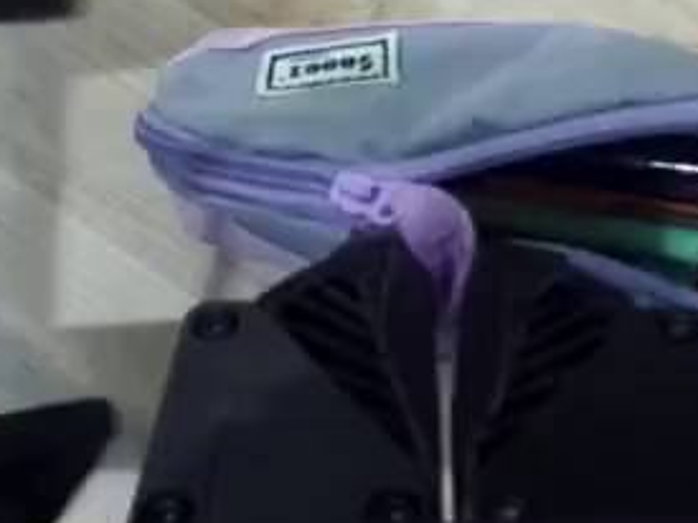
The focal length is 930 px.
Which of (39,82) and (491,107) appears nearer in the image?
(491,107)

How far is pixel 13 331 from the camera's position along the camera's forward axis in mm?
339

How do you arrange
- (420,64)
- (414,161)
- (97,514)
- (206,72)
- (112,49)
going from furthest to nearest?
(97,514) > (112,49) > (206,72) > (420,64) > (414,161)

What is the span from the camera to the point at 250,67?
262 millimetres

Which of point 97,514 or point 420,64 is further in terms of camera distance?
point 97,514

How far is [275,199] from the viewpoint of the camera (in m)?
0.228

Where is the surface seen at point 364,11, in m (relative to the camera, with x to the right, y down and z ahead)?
(0.005, -0.084, 0.306)

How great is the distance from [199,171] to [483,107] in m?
0.073

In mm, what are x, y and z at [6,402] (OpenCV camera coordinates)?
(-118, 48, 343)

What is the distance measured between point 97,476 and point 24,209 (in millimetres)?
97

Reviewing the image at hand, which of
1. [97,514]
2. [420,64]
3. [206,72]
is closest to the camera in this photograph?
[420,64]

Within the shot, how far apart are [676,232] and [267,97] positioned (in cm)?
11.9

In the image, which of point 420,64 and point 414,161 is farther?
point 420,64

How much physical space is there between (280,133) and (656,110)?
3.62 inches

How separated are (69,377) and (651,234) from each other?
0.205 meters

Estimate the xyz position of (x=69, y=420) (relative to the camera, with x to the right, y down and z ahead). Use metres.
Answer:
(-0.064, 0.036, 0.226)

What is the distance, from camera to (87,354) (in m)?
0.336

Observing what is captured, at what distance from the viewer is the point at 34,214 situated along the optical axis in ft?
1.090

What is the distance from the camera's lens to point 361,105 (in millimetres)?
236

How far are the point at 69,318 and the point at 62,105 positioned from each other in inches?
2.90

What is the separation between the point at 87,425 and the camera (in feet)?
0.741

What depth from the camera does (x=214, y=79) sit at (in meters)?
0.260

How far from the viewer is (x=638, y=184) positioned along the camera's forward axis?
0.253 m
